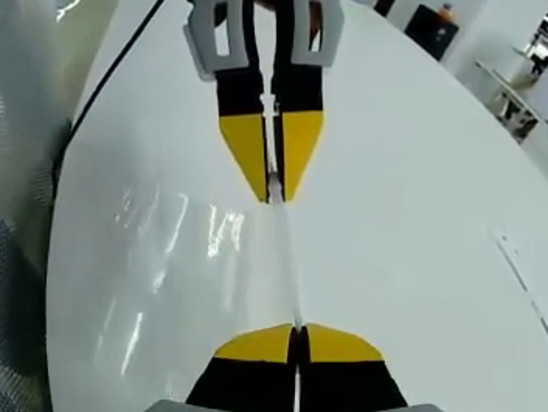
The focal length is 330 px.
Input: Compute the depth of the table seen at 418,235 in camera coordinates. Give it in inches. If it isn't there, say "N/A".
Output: around 15.1 in
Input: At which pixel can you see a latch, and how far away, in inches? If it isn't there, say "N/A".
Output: N/A
